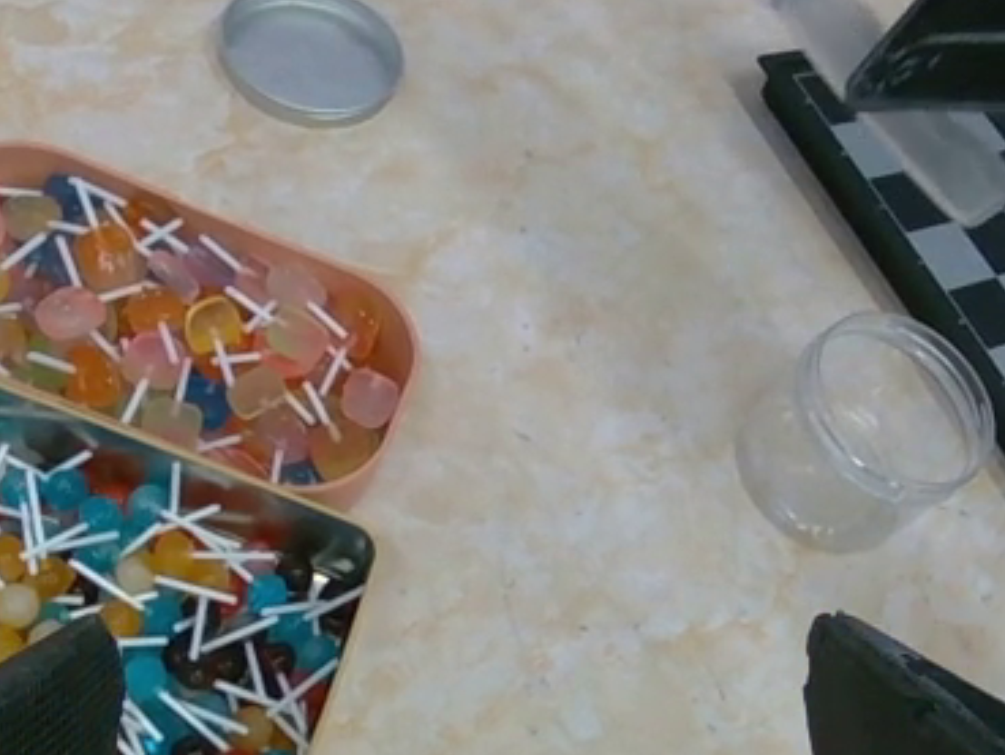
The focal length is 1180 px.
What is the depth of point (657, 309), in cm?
53.9
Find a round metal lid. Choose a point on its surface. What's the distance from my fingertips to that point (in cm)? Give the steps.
Where the fingertips would meet: pixel (463, 647), depth ~ 14.9 cm
Round metal lid: pixel (311, 50), depth ~ 55.5 cm
Forward = object depth - fingertip depth = 55.5 - 14.9 = 40.6 cm
Right of the fingertips ~ -7.2 cm
Down from the fingertips ~ -22.9 cm
Straight-line distance = sqrt(forward**2 + right**2 + down**2) = sqrt(40.6**2 + (-7.2)**2 + (-22.9)**2) = 47.2 cm
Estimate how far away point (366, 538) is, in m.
0.39
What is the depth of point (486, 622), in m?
0.44
